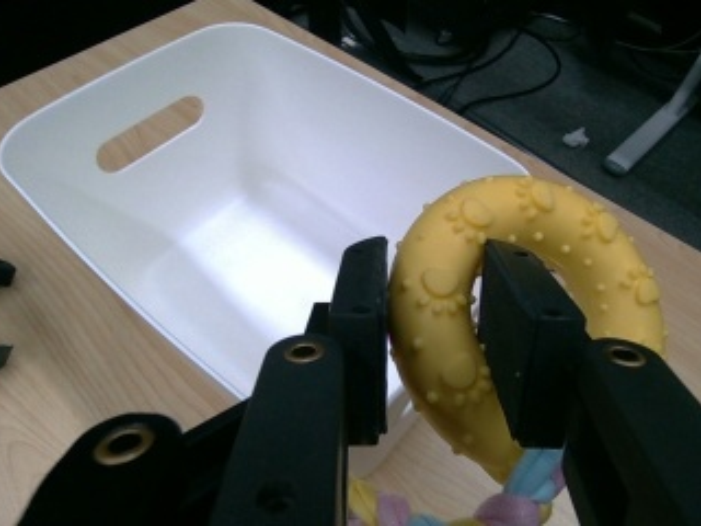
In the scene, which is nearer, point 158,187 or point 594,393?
point 594,393

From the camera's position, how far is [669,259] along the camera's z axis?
1.245 ft

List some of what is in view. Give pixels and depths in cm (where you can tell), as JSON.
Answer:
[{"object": "yellow knobbly ring toy", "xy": [434, 299]}, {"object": "tub", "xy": [204, 187], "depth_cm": 39.7}]

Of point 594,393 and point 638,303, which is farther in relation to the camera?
point 638,303

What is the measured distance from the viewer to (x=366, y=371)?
77 millimetres

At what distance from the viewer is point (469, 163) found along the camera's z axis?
271 millimetres

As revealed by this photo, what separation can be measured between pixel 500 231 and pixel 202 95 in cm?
30.2

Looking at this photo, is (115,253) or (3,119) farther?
(3,119)

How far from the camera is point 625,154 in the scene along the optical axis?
1318 mm

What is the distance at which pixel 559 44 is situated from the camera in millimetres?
1680

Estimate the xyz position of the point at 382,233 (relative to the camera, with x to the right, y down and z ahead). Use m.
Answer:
(0.027, -0.024, 0.386)

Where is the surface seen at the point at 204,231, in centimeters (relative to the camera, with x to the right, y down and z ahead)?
(-11.9, -2.6, 40.8)

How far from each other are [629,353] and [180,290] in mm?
357

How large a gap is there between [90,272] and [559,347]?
40.9cm

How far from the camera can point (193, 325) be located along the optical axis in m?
0.364

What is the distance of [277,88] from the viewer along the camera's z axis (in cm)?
35.5

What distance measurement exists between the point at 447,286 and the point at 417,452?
245 mm

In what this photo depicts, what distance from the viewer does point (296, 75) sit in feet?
1.087
